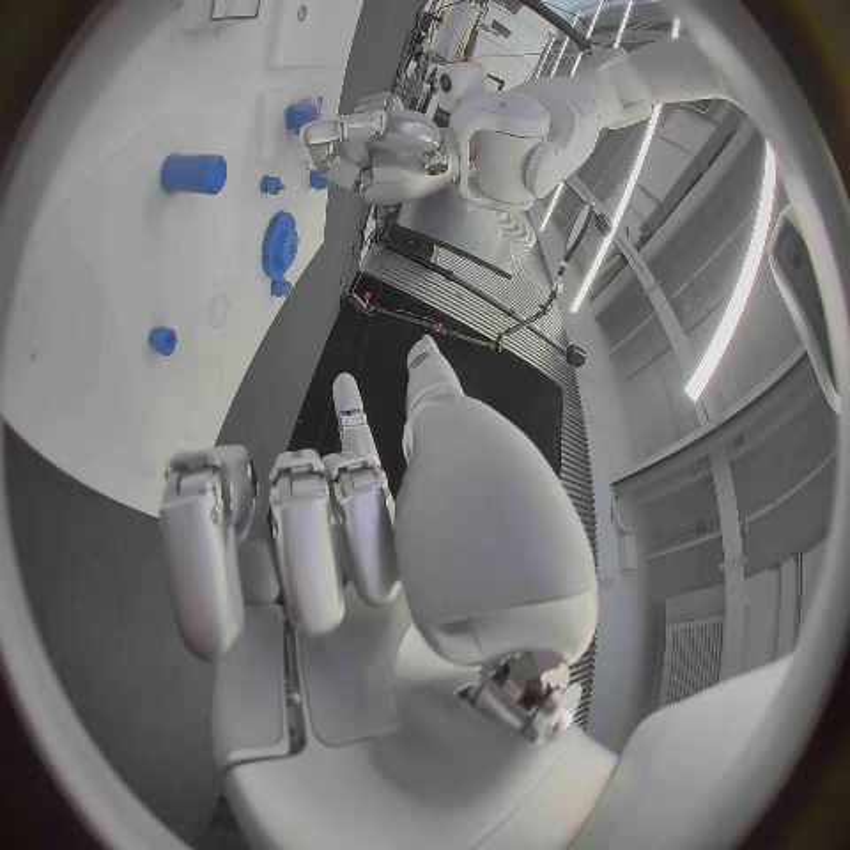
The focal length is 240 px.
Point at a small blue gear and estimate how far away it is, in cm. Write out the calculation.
Position in the image: (282, 238)
Opposite edges: (280, 211), (280, 278)
Span in the image = 278 − 211 = 67 px
Actual span ≈ 6.1 cm
Depth = focal length × actual span / span in the image = 240 × 6.1 / 67 = 21.9 cm
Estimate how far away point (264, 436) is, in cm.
35.5
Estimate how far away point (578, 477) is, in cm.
146.6
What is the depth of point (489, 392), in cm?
117.4
